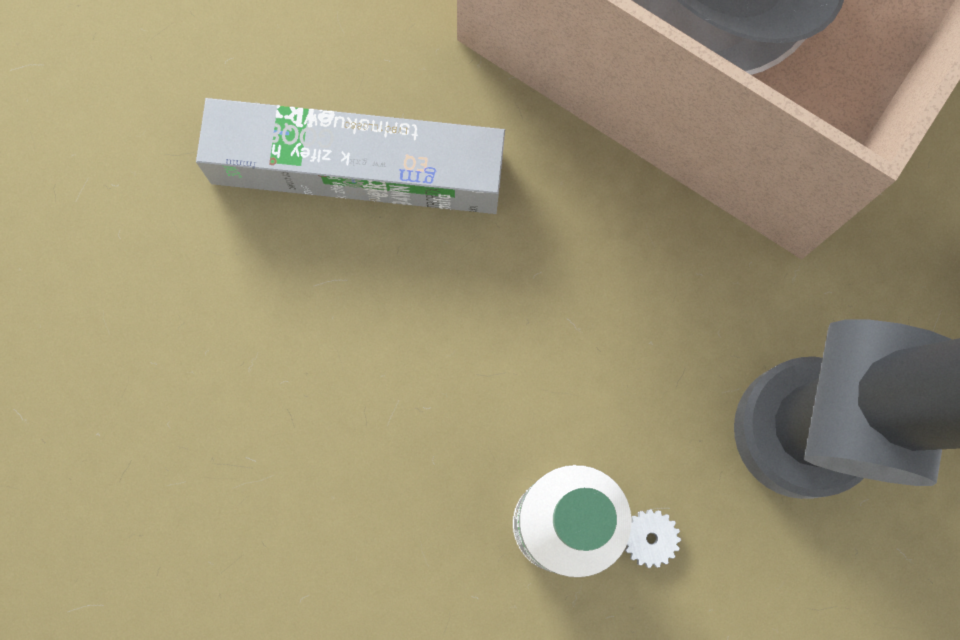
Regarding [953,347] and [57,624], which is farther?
[57,624]

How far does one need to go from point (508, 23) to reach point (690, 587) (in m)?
0.35

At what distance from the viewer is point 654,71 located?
2.163ft

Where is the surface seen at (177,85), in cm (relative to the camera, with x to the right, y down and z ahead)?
(-19.3, -15.0, 78.6)

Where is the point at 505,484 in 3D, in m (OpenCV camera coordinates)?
(0.015, 0.099, 0.744)

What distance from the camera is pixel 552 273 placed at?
0.77 metres

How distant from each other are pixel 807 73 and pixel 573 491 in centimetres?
35.5

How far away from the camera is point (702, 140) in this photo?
0.70 metres

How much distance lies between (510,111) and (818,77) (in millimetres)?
199

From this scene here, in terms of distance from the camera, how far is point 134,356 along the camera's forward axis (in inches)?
29.69

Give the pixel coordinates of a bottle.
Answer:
(573, 522)

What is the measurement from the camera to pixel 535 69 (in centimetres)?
75.8

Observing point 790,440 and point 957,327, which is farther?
point 957,327

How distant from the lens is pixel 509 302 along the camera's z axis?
764mm

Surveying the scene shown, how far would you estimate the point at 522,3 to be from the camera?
0.68 metres

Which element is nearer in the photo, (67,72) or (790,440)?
(790,440)

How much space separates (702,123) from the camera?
26.82 inches

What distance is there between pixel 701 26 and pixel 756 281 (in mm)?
169
